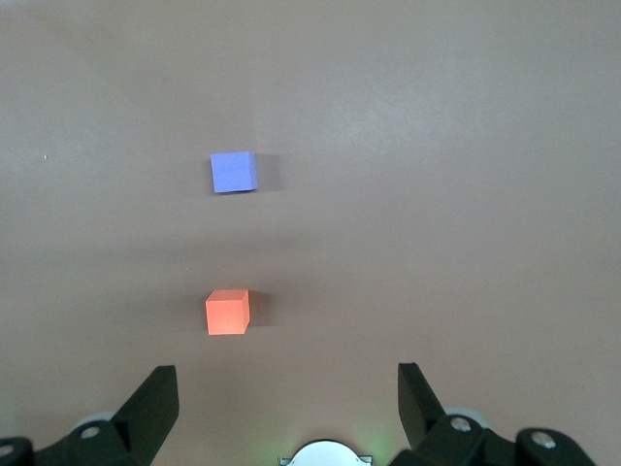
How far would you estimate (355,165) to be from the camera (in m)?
0.64

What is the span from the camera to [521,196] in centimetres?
64.6

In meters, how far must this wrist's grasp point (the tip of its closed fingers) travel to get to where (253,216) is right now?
0.52

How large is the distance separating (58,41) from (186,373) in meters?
0.62

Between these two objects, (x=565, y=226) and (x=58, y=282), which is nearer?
(x=565, y=226)

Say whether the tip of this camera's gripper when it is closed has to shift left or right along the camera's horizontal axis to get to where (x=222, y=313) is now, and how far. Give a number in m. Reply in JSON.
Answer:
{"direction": "left", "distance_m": 0.142}

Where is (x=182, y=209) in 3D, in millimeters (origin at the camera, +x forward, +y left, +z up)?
(665, 231, 45)

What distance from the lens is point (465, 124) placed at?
0.63 m

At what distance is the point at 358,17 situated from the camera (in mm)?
600

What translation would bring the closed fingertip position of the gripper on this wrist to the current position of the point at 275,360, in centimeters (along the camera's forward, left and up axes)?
(55.1, 6.1, -18.1)

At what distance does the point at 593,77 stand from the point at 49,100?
911 mm

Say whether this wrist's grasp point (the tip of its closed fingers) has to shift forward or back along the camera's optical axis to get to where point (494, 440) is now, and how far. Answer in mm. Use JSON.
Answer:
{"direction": "back", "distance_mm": 60}

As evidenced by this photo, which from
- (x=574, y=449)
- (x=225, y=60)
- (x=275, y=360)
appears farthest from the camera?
(x=275, y=360)

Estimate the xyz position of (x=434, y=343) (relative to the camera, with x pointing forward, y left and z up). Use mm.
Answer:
(699, -227, -203)

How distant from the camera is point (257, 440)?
747 millimetres

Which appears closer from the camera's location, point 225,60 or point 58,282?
point 225,60

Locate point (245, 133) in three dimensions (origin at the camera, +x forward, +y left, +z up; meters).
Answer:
(0.638, 0.116, 0.172)

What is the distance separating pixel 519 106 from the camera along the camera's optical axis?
619mm

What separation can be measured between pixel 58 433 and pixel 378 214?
0.78 metres

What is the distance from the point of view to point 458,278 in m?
0.68

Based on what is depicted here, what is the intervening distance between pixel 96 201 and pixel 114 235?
2.63 inches

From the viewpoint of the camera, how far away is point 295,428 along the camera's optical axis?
0.74 metres

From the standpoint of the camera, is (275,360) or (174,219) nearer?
(174,219)

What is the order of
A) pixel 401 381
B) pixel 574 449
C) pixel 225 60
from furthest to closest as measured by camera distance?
pixel 225 60 → pixel 401 381 → pixel 574 449

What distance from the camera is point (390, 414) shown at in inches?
28.68

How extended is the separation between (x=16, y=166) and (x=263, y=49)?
19.01 inches

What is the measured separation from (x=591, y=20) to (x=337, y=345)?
0.69 meters
